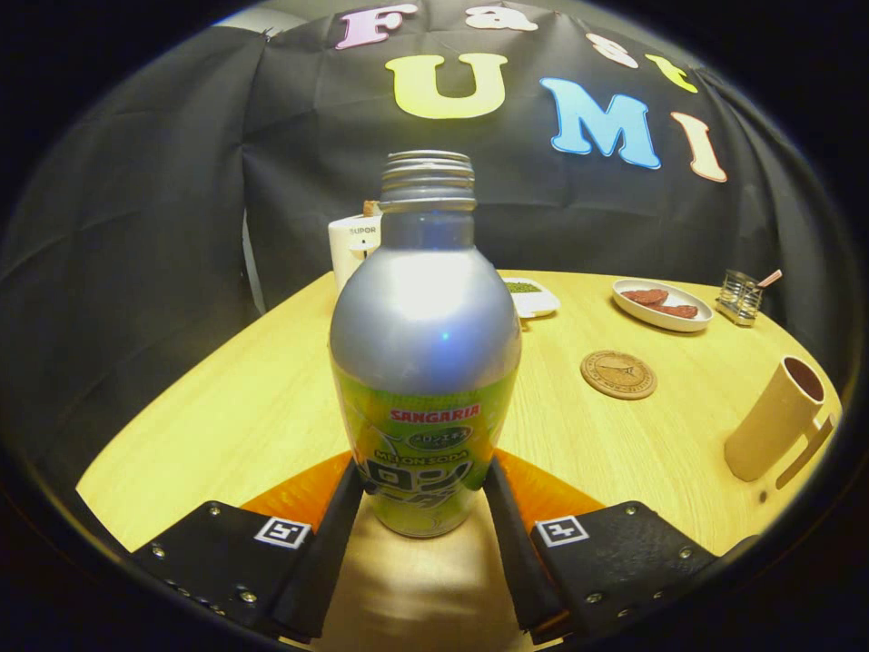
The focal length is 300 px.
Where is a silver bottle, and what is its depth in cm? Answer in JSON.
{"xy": [424, 342], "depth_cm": 7.5}
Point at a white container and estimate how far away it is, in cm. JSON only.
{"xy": [355, 248], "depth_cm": 36.8}
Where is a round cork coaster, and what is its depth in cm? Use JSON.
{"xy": [618, 374], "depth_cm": 27.9}
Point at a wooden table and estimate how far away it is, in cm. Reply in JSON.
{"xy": [244, 407], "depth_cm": 26.1}
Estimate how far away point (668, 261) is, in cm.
62.9
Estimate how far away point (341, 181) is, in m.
0.640
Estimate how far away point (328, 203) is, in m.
0.677
